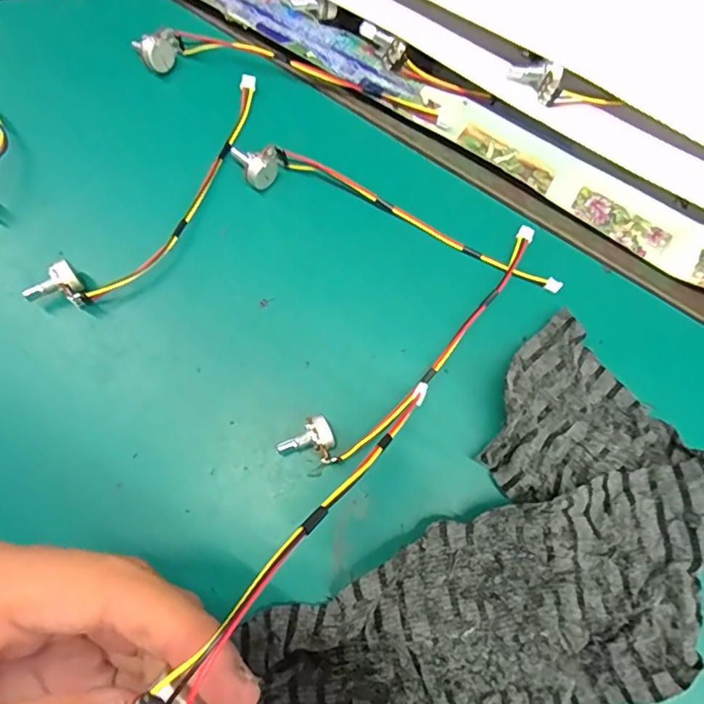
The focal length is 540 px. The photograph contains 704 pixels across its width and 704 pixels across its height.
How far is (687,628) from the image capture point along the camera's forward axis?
21.9 centimetres

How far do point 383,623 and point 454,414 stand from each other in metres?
0.096

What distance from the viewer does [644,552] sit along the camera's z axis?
23.3 cm

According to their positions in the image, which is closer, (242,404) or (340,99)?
(242,404)

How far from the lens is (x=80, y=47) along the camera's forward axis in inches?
11.98

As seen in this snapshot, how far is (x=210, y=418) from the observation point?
251 millimetres

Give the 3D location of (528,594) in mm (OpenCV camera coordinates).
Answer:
(75, 103, 231)

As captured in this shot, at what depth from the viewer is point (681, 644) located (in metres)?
0.216

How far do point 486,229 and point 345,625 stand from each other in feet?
0.725

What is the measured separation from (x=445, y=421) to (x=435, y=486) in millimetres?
31

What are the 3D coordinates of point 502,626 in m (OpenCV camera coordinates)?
(0.063, 0.115, 0.227)

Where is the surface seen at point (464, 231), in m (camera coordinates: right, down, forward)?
(0.066, -0.070, 0.318)

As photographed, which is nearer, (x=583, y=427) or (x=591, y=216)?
(x=583, y=427)

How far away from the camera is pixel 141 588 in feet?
0.454

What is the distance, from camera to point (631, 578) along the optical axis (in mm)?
231

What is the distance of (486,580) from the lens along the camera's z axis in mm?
233

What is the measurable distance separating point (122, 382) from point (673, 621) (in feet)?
0.849

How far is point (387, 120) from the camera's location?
29.1 centimetres

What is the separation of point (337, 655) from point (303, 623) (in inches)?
0.78

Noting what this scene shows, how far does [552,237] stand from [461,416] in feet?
0.345

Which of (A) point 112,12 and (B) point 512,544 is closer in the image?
(B) point 512,544

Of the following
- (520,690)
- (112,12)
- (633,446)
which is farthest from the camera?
(112,12)

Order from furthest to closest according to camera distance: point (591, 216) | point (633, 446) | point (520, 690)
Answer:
point (591, 216) → point (633, 446) → point (520, 690)
